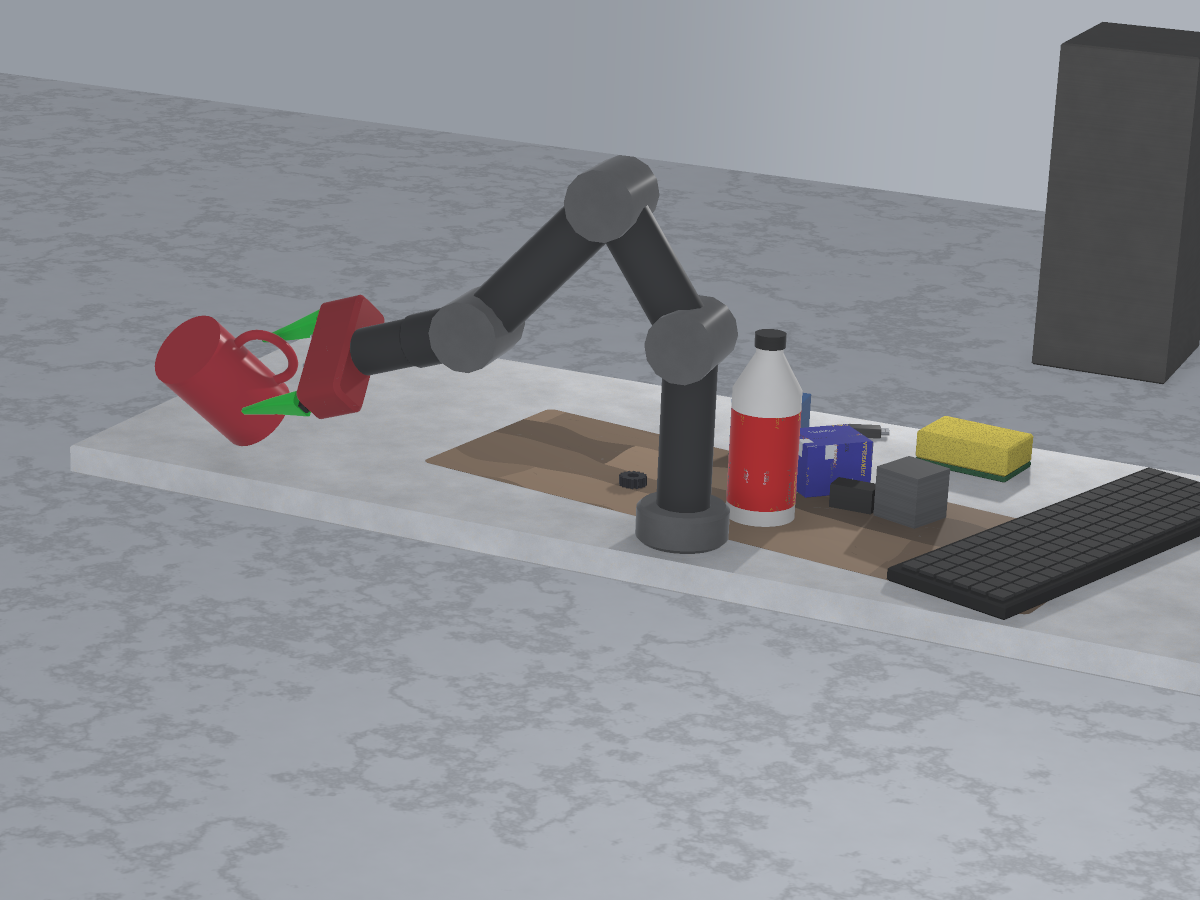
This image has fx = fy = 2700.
Operator: Does the box located at (831,458) fall at a range of less than 5 meters from the camera? Yes or no?
Robot: Yes
Operator: Does the plug located at (870,430) fall at a range of less than 4 meters from the camera? Yes or no?
Robot: Yes
Operator: Does the gear located at (632,479) fall at a range of less than 5.8 meters from the camera? Yes or no?
Robot: Yes
Operator: Does the block located at (852,495) fall at a range of less than 4 meters from the camera? Yes or no?
Robot: Yes
